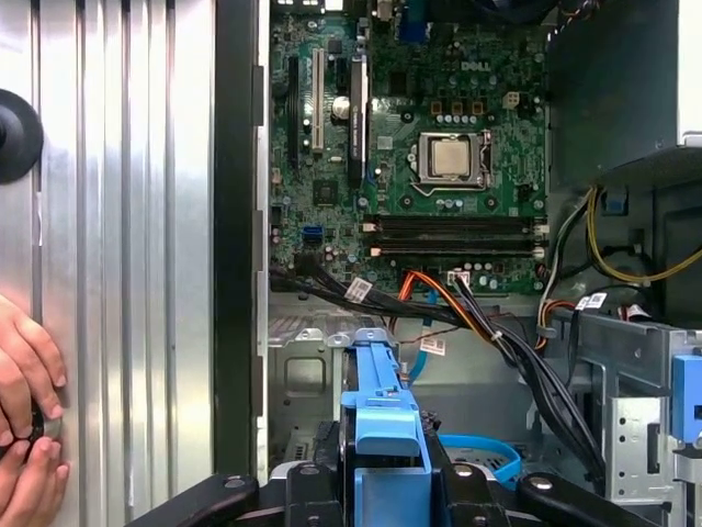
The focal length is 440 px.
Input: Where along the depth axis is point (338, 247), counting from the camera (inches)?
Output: 14.8 inches
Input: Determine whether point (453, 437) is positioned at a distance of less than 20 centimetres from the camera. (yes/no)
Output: No
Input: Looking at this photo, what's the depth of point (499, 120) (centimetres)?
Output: 38.3 centimetres
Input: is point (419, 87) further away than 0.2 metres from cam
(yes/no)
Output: Yes
